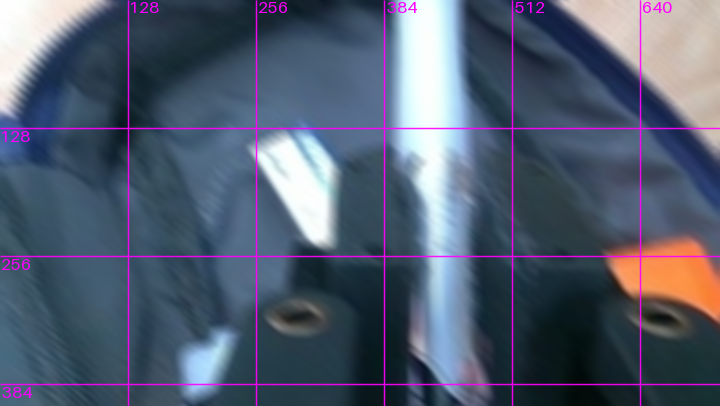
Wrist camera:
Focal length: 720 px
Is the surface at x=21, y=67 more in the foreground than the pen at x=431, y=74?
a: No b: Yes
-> a
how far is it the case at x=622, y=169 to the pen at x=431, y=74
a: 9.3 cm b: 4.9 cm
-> a
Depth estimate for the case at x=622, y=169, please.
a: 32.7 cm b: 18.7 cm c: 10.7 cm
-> b
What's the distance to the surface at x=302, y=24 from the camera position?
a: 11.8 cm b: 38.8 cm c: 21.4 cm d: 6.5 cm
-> c
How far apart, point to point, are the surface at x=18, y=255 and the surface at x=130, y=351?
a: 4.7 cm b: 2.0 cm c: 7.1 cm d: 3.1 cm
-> d
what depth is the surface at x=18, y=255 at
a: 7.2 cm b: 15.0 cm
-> b
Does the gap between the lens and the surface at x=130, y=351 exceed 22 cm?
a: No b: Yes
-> a
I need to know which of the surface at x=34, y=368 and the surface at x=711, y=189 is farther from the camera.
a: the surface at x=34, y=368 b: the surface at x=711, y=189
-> b
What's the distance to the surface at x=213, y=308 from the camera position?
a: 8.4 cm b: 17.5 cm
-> b
